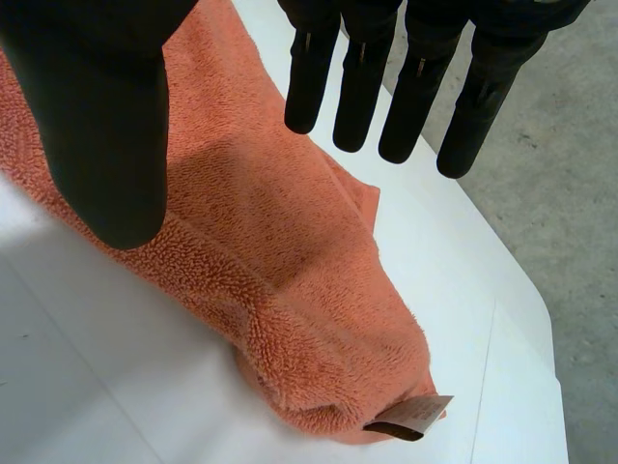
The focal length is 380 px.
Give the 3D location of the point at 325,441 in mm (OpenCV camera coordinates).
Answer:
(10, 106, 189)

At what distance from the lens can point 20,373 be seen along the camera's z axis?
12.5cm

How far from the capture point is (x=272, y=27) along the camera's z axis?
0.40m

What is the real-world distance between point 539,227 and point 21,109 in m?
0.60

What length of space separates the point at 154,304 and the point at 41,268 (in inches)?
1.78

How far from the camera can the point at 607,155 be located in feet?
1.57

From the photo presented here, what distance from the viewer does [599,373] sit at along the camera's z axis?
0.58 metres

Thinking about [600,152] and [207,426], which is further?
[600,152]

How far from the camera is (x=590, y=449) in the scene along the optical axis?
633mm

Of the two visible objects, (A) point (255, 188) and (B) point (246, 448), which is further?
(A) point (255, 188)

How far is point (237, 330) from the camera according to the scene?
150mm

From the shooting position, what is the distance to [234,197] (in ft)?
0.68

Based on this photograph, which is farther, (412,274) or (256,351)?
(412,274)

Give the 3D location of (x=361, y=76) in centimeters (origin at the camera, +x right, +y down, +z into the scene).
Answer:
(2.1, -5.8, 14.5)

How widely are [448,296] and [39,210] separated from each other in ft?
1.04

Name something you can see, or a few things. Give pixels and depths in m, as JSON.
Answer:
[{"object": "label", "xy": [410, 419], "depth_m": 0.180}]

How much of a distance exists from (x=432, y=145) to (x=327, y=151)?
1.027 ft

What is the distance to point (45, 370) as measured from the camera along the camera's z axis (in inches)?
5.11
